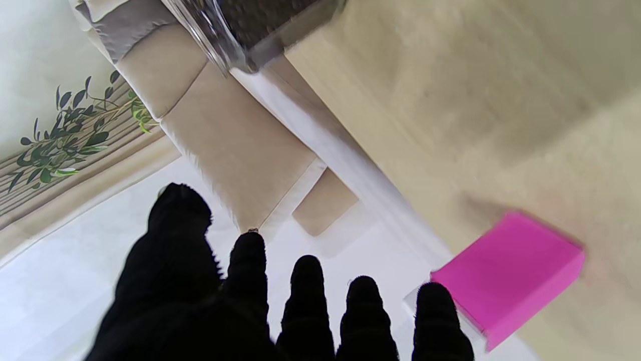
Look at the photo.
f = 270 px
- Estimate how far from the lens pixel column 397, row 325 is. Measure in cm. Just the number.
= 44.1
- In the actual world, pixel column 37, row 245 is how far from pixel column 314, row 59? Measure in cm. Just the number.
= 63.0
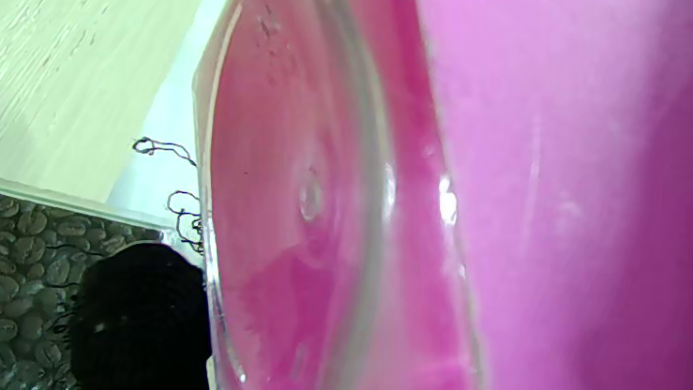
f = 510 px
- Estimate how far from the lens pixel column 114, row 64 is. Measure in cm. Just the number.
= 49.3
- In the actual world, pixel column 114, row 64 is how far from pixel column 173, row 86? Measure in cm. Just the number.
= 21.1
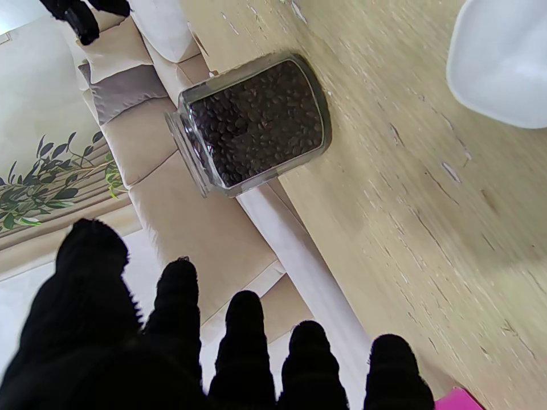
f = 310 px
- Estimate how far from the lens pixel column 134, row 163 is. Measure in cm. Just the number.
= 74.1
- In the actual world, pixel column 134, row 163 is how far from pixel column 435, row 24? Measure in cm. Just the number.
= 71.4
